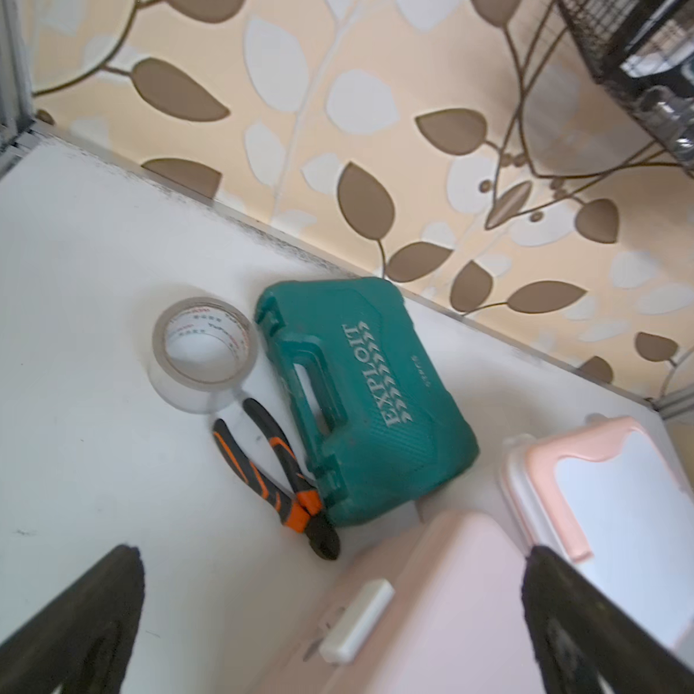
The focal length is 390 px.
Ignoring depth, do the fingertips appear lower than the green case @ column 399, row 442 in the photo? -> Yes.
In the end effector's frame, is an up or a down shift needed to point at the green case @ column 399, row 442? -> It's down.
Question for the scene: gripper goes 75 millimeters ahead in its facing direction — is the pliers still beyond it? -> yes
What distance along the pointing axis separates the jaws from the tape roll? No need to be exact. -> About 303 millimeters.
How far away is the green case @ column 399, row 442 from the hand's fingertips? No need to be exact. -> approx 300 millimeters
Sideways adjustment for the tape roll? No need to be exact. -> About 138 millimeters left.
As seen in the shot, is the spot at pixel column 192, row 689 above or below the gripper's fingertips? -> The spot at pixel column 192, row 689 appears below the gripper's fingertips in the shot.
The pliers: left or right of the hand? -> Left, I think.
